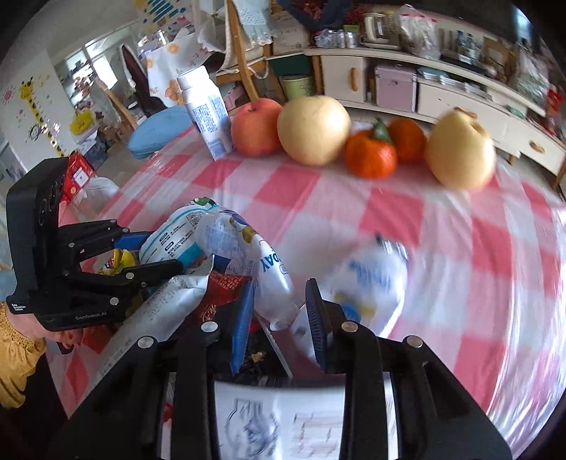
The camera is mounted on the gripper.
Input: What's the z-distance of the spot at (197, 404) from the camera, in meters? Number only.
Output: 0.040
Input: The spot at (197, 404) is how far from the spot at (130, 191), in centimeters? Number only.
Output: 39.1
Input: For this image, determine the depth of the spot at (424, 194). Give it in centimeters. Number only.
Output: 17.8
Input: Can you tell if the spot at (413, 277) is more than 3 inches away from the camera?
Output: Yes
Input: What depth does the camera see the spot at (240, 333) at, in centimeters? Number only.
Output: 7.5
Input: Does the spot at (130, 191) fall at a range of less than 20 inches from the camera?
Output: Yes
